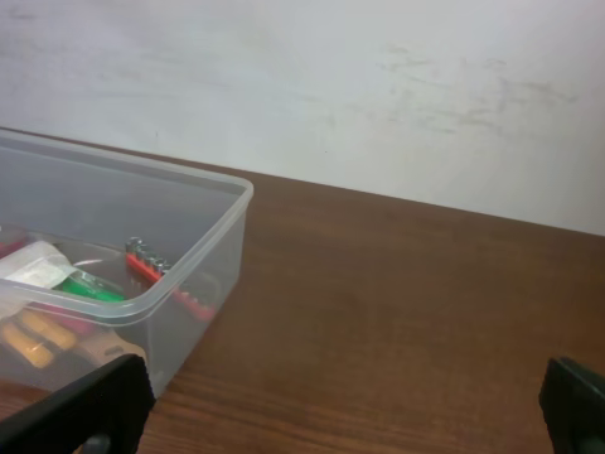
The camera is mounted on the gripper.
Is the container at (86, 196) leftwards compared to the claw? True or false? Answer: true
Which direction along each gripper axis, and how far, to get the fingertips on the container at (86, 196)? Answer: 249 millimetres left, 66 millimetres down, 296 millimetres forward
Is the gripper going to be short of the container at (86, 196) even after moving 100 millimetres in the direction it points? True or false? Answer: true
